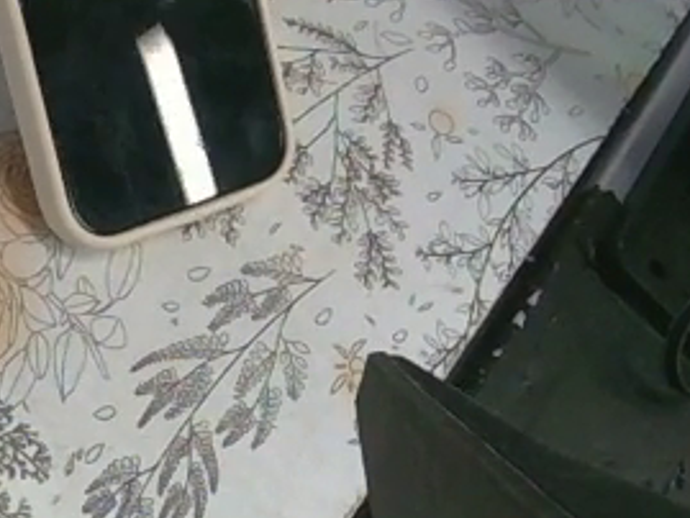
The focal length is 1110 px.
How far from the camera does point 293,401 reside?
284 mm

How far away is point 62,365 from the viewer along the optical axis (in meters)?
0.253

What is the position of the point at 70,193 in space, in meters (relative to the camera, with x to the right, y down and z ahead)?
(-0.065, -0.015, 0.253)

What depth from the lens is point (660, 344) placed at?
357mm

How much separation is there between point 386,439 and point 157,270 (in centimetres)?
14.6

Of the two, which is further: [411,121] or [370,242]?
[411,121]

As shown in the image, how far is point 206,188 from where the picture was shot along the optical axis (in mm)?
278

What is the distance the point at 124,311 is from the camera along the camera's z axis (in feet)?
0.878

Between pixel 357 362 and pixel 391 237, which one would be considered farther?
pixel 391 237

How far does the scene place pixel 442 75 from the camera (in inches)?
14.33

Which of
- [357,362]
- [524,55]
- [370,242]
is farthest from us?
[524,55]

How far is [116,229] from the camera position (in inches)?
10.31

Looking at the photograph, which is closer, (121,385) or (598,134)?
(121,385)

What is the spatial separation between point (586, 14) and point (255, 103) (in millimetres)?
175

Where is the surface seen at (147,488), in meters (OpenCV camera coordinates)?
(-0.046, 0.053, 0.252)

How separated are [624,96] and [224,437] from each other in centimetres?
21.0

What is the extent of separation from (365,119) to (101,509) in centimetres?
14.8

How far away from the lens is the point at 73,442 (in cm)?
24.7

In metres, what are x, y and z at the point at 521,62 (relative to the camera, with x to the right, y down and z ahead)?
(0.056, -0.065, 0.387)

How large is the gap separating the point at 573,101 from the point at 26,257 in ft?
0.681

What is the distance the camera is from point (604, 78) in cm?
40.7

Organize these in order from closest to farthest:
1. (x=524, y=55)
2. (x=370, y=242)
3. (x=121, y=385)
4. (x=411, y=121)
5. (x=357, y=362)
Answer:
(x=121, y=385)
(x=357, y=362)
(x=370, y=242)
(x=411, y=121)
(x=524, y=55)

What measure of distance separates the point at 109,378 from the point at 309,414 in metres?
0.054
